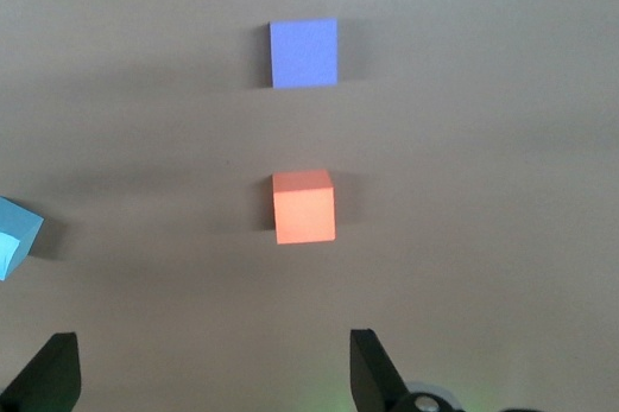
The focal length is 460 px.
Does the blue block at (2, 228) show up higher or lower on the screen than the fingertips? The blue block at (2, 228) is higher in the photo.
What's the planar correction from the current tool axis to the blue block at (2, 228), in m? The gripper should go 0.253 meters to the left and 0.043 meters down.
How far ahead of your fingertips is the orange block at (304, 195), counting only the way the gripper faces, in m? That'd be 0.316 meters.
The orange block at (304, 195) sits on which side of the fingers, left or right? Right, no doubt.
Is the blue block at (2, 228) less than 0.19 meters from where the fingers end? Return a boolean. False
